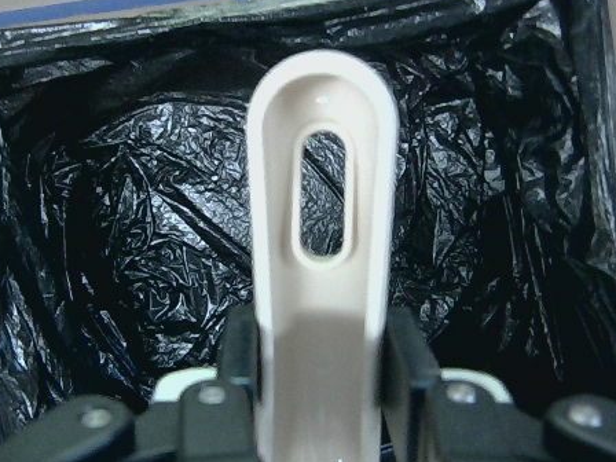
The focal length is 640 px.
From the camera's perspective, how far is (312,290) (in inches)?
6.15

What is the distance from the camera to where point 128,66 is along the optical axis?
35.6cm

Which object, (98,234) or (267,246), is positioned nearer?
(267,246)

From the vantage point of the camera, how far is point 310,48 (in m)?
0.354

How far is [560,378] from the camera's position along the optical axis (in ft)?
1.228

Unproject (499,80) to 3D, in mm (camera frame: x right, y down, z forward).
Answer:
(104, -82, 350)

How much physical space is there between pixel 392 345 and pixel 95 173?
28.6 centimetres

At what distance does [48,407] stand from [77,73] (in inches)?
7.66

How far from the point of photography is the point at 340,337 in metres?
0.156

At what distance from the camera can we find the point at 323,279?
0.510 ft

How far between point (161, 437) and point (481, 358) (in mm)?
310

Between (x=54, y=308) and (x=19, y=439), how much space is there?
30.2 centimetres

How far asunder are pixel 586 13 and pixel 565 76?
0.103 ft

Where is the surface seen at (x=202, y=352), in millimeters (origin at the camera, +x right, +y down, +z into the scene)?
(-65, 75, 394)

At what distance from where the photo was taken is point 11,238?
0.357m

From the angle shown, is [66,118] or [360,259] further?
[66,118]

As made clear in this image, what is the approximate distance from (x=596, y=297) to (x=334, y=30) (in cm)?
19.8

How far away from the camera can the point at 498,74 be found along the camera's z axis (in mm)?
349

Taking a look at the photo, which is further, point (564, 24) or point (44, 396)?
point (44, 396)

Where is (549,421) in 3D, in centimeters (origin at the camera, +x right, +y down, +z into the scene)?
(3.9, 3.1, 10.6)

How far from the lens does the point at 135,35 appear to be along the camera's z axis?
32.9 centimetres

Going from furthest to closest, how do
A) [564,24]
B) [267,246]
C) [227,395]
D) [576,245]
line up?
[576,245]
[564,24]
[267,246]
[227,395]

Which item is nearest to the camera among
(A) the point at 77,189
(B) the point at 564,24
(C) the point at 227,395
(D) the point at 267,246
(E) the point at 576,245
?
(C) the point at 227,395
